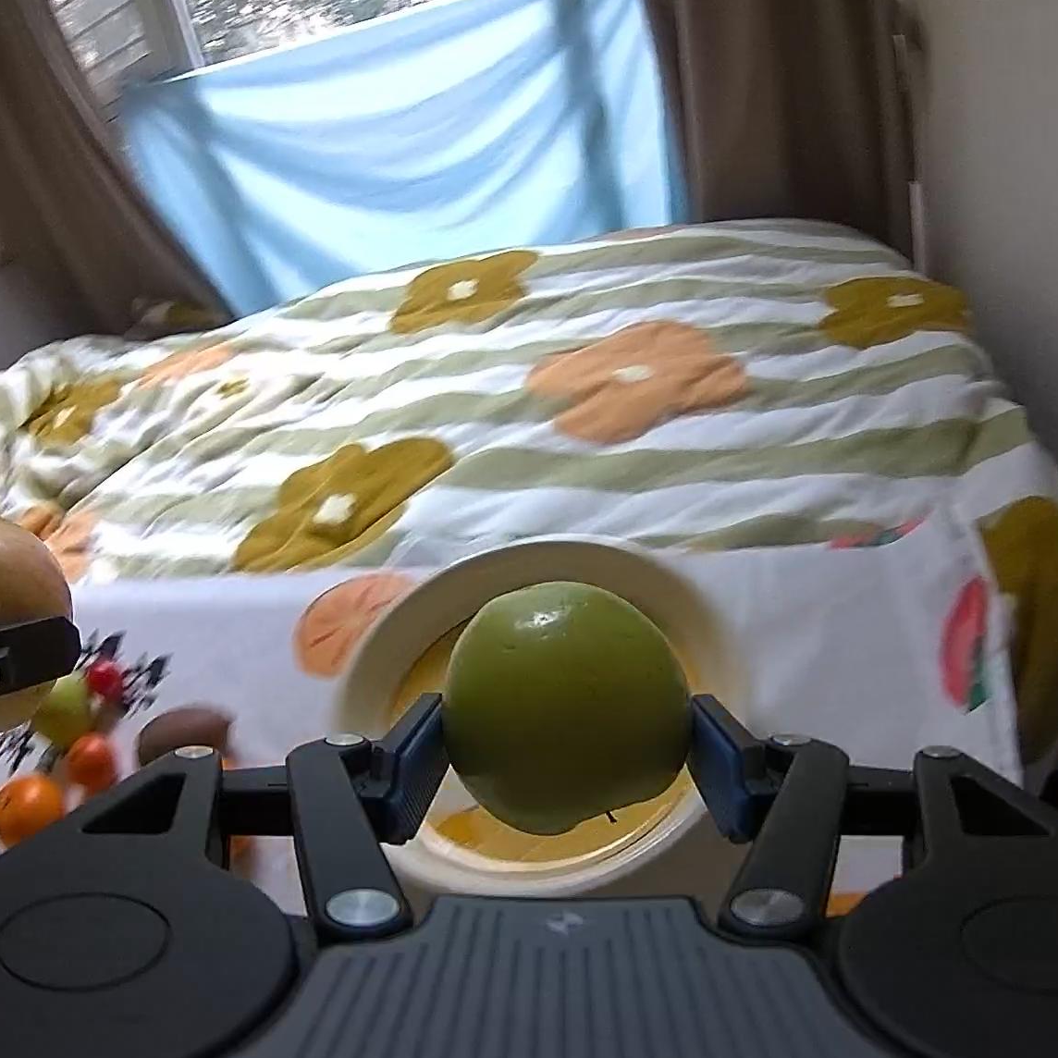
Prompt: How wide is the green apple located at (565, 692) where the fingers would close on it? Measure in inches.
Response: I'd put it at 1.8in.

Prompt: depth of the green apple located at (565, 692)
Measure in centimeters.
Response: 11.7cm from the camera.

